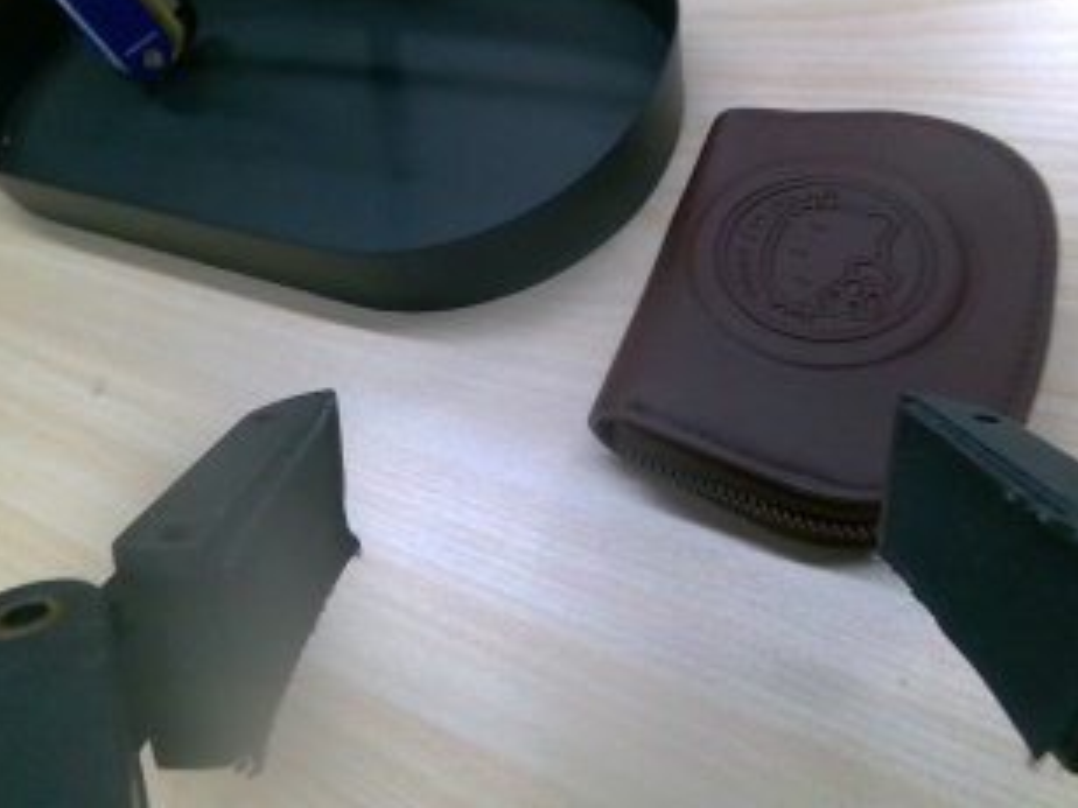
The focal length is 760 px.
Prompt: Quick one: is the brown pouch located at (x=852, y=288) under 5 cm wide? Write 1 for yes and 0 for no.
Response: 0

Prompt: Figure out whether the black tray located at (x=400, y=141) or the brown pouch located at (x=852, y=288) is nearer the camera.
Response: The brown pouch.

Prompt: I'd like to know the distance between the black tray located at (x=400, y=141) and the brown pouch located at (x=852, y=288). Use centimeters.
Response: 16.1 cm.

